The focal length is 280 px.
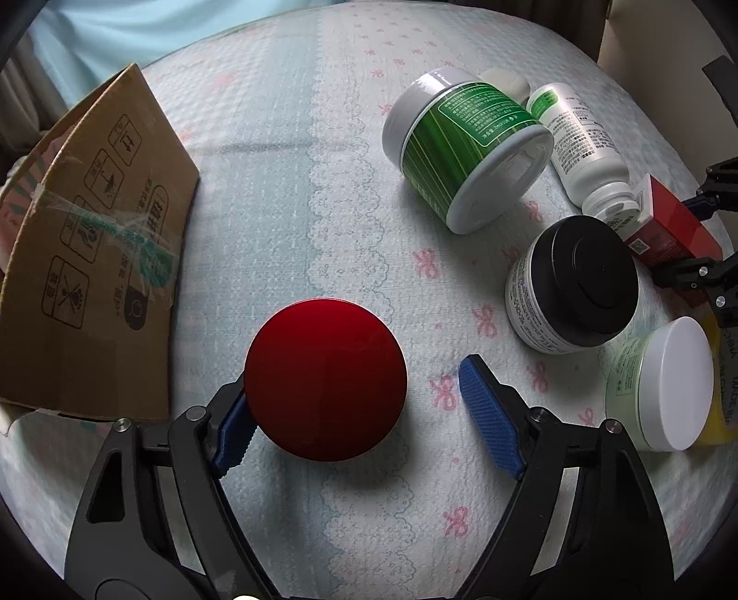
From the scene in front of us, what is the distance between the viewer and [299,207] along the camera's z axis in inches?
5.86

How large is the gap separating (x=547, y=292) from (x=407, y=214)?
8.1cm

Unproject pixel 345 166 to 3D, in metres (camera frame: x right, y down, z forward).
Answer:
(-0.014, -0.069, 0.157)

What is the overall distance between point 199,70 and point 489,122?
39.7 centimetres

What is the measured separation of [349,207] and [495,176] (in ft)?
0.257

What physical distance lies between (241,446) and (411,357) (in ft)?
0.249

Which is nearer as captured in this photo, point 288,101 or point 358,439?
point 358,439

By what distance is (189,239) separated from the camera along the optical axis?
0.146 meters

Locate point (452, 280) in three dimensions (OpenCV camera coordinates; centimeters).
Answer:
(3.9, -0.1, 12.9)

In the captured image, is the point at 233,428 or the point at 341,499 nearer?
the point at 233,428

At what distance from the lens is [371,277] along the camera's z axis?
0.132 metres

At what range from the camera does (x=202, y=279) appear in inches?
5.38

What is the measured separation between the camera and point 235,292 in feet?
0.434

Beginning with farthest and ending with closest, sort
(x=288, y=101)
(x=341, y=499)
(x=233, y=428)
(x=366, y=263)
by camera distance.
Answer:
(x=288, y=101) → (x=366, y=263) → (x=341, y=499) → (x=233, y=428)

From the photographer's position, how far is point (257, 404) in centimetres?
7.6

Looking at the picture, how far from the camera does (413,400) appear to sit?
0.109 meters

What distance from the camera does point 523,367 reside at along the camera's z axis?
0.364 feet

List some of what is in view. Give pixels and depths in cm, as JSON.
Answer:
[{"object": "red jar", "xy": [325, 379], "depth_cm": 7.7}]
